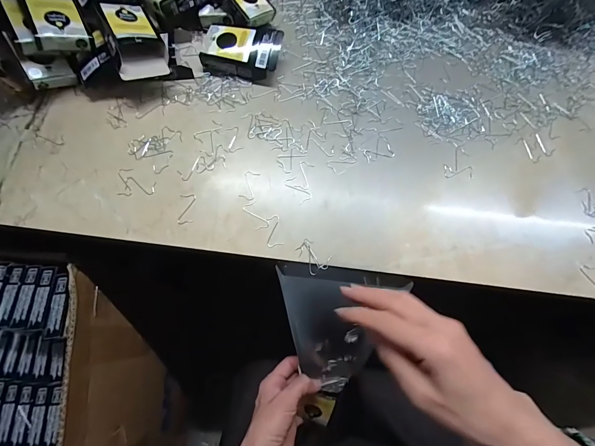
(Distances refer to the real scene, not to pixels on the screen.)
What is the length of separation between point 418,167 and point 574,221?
0.600ft

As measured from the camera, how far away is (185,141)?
36.4 centimetres

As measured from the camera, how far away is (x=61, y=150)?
14.14 inches

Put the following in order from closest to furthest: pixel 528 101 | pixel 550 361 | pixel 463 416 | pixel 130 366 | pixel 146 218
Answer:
1. pixel 463 416
2. pixel 146 218
3. pixel 528 101
4. pixel 130 366
5. pixel 550 361

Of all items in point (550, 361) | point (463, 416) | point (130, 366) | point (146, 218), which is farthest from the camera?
point (550, 361)

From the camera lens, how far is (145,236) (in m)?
0.33

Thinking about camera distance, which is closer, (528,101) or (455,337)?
(455,337)

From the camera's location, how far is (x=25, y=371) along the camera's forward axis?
38.4 centimetres

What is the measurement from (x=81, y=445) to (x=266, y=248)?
0.950 ft

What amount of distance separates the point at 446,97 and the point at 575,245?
22.5cm

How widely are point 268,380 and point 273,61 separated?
395mm

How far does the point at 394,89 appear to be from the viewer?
393 millimetres

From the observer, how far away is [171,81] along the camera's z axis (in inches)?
15.46

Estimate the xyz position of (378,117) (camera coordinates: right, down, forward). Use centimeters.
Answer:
(10.2, -13.2, 38.0)

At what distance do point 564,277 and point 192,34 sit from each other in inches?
21.15

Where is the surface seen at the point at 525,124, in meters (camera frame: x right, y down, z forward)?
(0.285, -0.123, 0.379)

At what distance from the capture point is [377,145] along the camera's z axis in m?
0.37

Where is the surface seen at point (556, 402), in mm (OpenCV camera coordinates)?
(528, 366, 619)

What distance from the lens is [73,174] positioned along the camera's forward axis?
35.0 cm

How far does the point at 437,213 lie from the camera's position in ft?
1.12

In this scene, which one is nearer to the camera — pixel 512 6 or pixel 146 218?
pixel 146 218

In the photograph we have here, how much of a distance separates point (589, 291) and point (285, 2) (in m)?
0.52

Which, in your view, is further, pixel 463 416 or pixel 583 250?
pixel 583 250
